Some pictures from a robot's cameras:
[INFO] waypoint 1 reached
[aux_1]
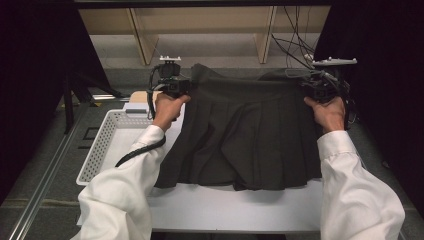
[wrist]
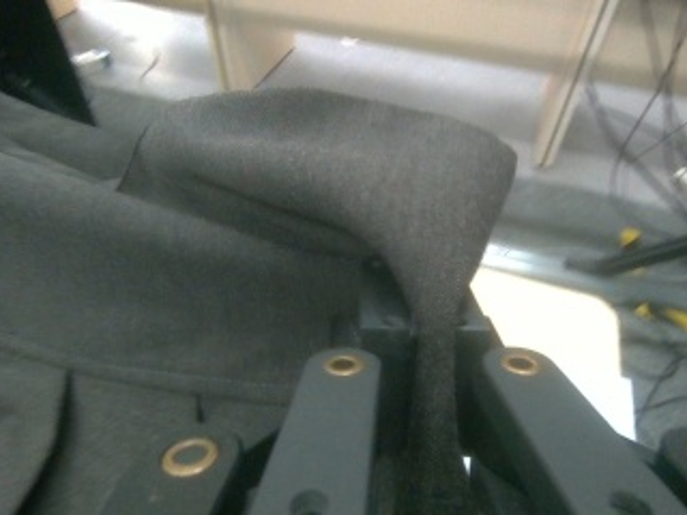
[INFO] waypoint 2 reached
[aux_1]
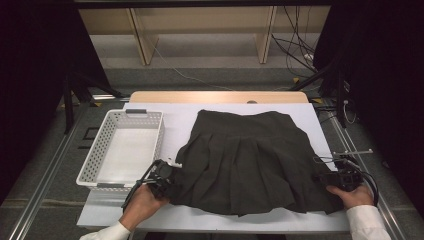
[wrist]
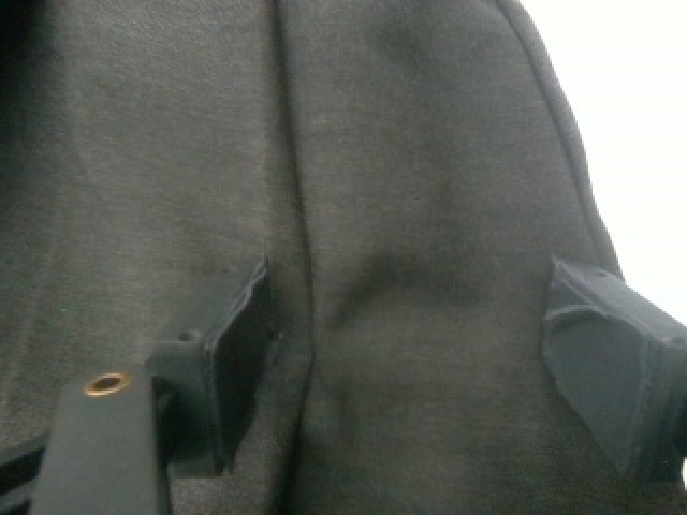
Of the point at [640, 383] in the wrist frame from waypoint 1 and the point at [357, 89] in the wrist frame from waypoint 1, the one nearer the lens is the point at [640, 383] in the wrist frame from waypoint 1.
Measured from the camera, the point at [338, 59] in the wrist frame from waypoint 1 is 2.26 m away.
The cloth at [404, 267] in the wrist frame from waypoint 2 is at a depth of 0.10 m.
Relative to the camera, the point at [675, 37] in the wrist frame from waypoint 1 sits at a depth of 1.29 m.
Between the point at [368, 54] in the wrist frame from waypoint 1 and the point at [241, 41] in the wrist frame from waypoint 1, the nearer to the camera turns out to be the point at [241, 41] in the wrist frame from waypoint 1.
